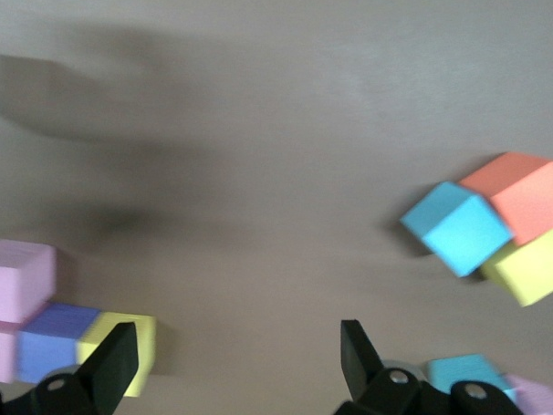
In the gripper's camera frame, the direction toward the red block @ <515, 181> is up.
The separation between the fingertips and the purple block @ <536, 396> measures forty-five centimetres.
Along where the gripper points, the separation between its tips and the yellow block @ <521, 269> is seventeen centimetres.
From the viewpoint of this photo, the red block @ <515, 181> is thirty-two centimetres away.
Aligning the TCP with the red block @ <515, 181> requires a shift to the right.
